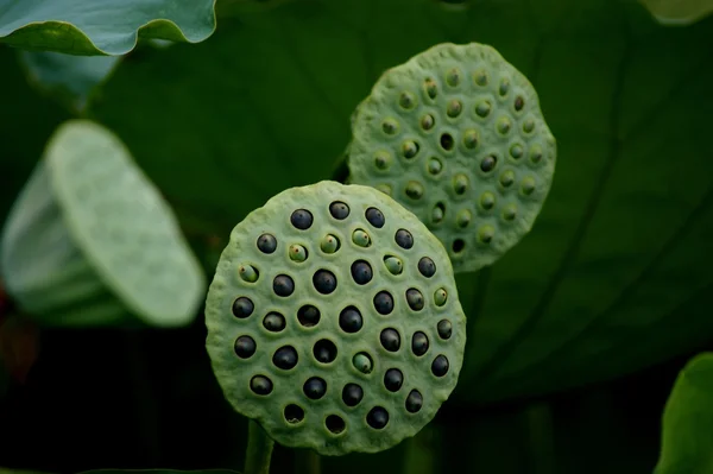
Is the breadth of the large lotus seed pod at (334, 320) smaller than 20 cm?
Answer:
Yep
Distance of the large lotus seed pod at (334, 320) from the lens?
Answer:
About 60 cm
